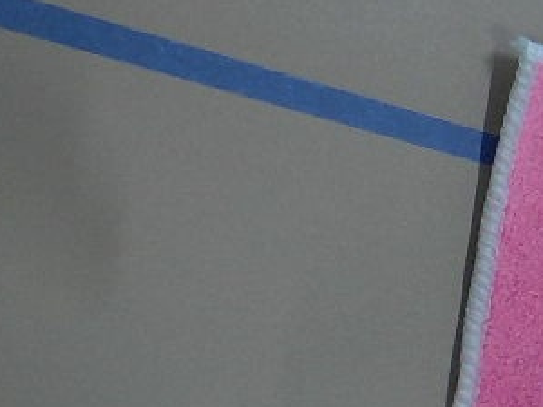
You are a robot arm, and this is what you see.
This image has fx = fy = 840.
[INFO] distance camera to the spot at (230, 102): 25.4 centimeters
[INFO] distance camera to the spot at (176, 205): 24.8 centimeters
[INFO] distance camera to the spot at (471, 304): 28.4 centimeters
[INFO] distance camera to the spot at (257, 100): 25.7 centimeters
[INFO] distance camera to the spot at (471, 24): 28.4 centimeters
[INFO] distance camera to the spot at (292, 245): 26.2 centimeters
